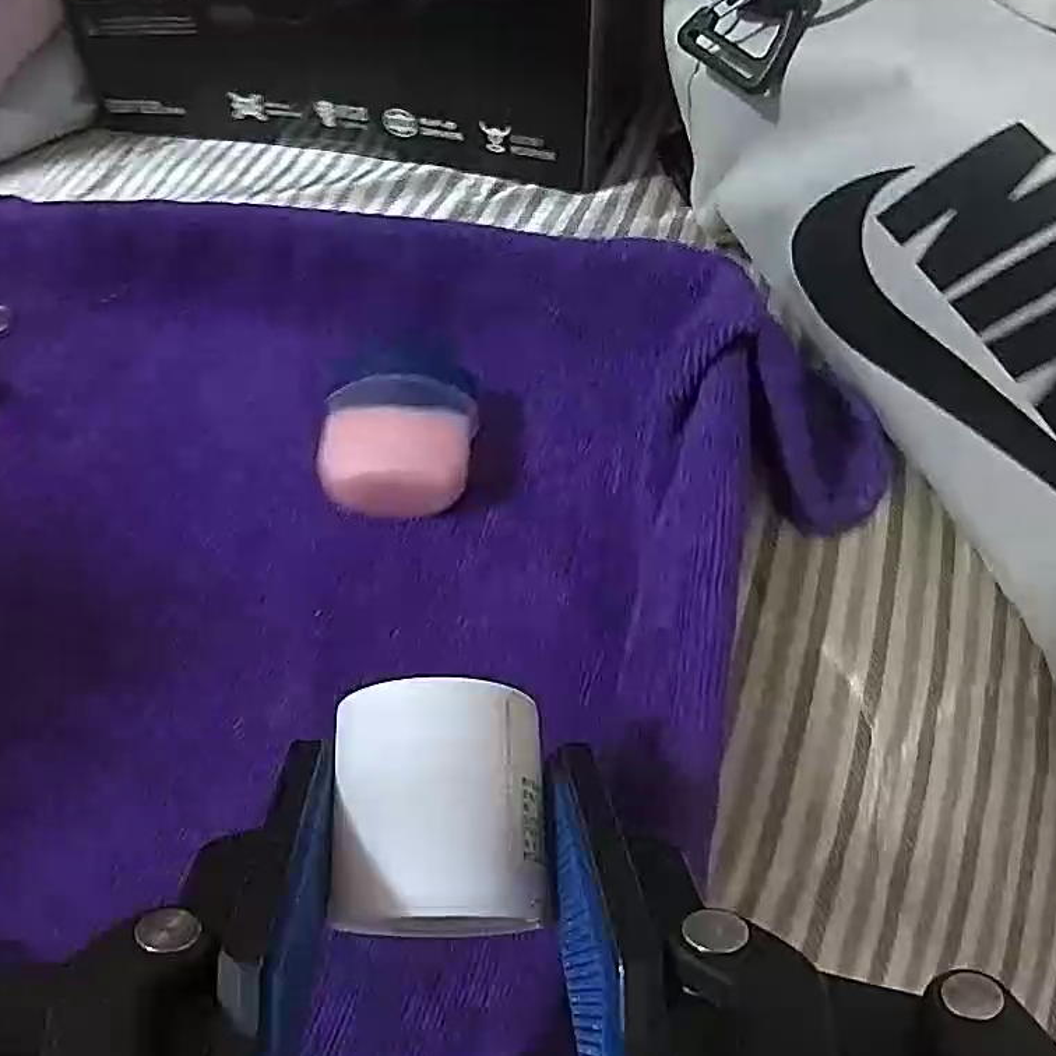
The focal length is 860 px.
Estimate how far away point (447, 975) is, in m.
0.144
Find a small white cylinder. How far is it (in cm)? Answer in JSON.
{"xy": [442, 824], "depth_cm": 9.9}
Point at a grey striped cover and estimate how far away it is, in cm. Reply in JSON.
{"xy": [915, 812], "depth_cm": 15.8}
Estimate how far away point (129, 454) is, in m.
0.214
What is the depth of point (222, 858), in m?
0.090
